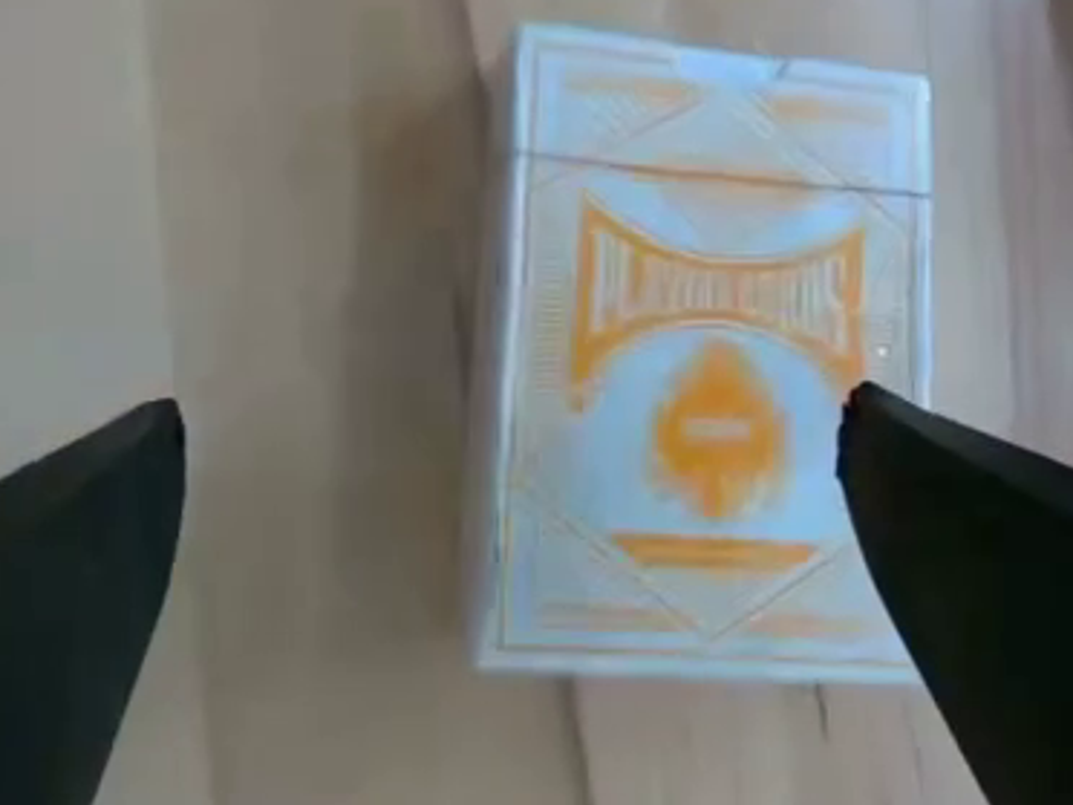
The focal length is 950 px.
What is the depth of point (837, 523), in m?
0.139
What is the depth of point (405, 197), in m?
0.159
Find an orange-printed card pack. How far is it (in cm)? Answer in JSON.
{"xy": [711, 255], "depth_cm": 14.1}
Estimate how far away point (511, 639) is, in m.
0.131
